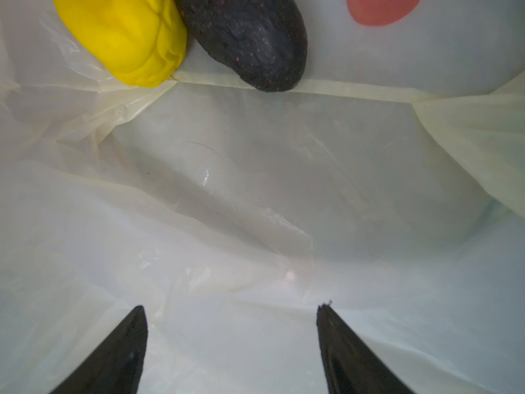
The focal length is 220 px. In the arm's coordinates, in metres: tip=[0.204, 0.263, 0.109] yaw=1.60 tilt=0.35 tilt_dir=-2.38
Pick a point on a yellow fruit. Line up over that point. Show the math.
Yellow fruit: at (128, 37)
Spot straight below the gripper: (258, 231)
Gap right in the picture ≈ -0.071 m
Gap up in the picture ≈ 0.123 m
Picture right, in the arm's axes = (cos(yaw), sin(yaw)) = (cos(1.60), sin(1.60)) = (-0.029, 1.000)
Picture up, in the arm's axes = (-sin(yaw), cos(yaw)) = (-1.000, -0.029)
Move = gap right × picture right + gap up × picture up = -0.071 × (-0.029, 1.000) + 0.123 × (-1.000, -0.029) = (-0.121, -0.075) m
Target = tip + move = (0.204, 0.263) + (-0.121, -0.075) = (0.083, 0.188) m
Distance to move = √((-0.121)² + (-0.075)²) = 0.142 m
Lined up before moving (within 0.02 m)? 0.142 ≥ 0.02, so no
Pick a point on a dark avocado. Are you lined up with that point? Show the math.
Dark avocado: at (247, 41)
Spot straight below the gripper: (258, 231)
Gap right in the picture ≈ -0.004 m
Gap up in the picture ≈ 0.118 m
Picture right, in the arm's axes = (cos(yaw), sin(yaw)) = (cos(1.60), sin(1.60)) = (-0.029, 1.000)
Picture up, in the arm's axes = (-sin(yaw), cos(yaw)) = (-1.000, -0.029)
Move = gap right × picture right + gap up × picture up = -0.004 × (-0.029, 1.000) + 0.118 × (-1.000, -0.029) = (-0.118, -0.007) m
Target = tip + move = (0.204, 0.263) + (-0.118, -0.007) = (0.086, 0.256) m
Distance to move = √((-0.118)² + (-0.007)²) = 0.118 m
Lined up (within 0.02 m)? 0.118 ≥ 0.02, so no
